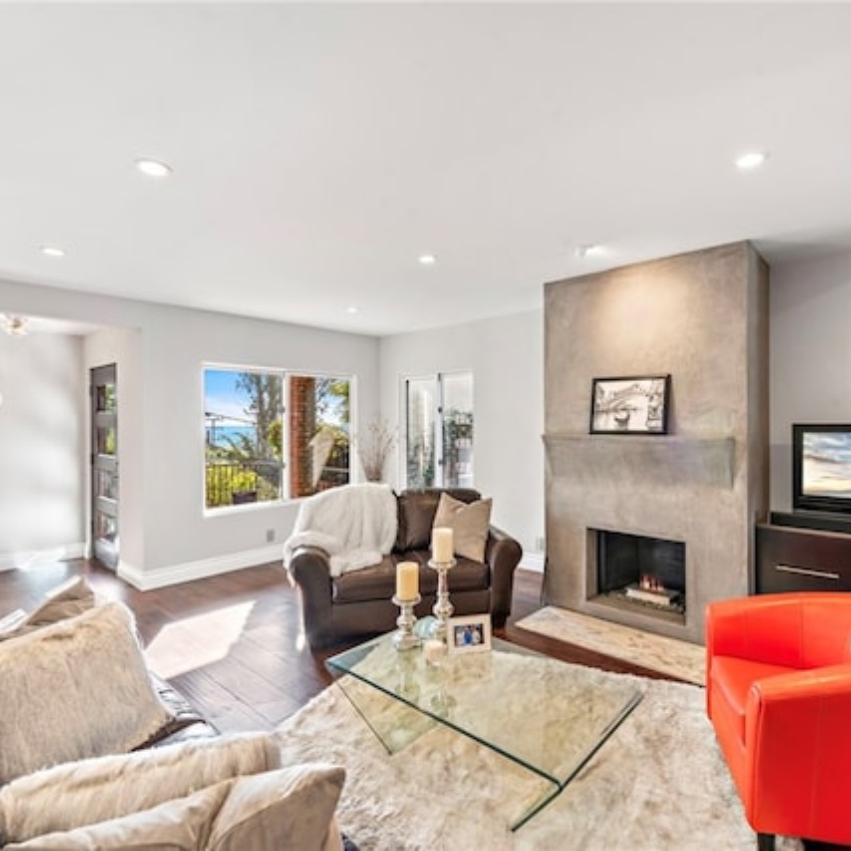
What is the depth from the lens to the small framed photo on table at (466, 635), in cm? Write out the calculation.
Edge pixels: (445, 634), (492, 634)
Physical size parallel to the image plane ≈ 22.2 cm
Size in the image = 492 − 445 = 47 px
Focal length ≈ 520 px
Distance from the camera = focal length × physical size / size in the image = 520 × 22.2 / 47 = 245.6 cm
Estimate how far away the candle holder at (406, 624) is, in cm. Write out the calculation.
Edge pixels: (406, 598), (406, 650)
Physical size parallel to the image plane ≈ 24.4 cm
Size in the image = 650 − 598 = 52 px
Distance from the camera = focal length × physical size / size in the image = 520 × 24.4 / 52 = 244.0 cm
